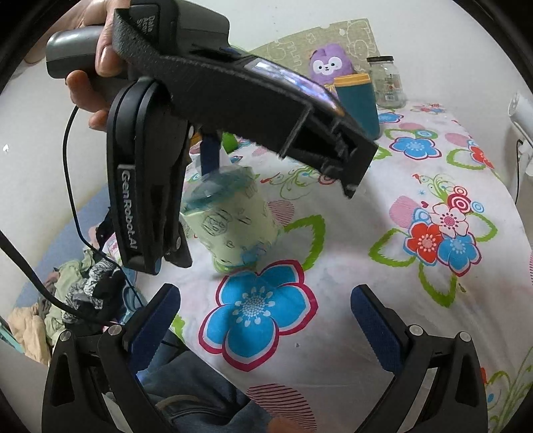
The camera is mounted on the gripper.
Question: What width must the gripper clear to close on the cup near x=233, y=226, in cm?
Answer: I'd say 6.1 cm.

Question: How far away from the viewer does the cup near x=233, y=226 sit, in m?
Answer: Looks like 0.146 m.

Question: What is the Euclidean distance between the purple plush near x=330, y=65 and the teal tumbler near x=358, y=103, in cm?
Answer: I get 33.5 cm.

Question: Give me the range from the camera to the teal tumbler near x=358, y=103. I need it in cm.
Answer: Close to 23.9 cm.

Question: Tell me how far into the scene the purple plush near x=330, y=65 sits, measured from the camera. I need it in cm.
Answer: I'd say 42.3 cm.

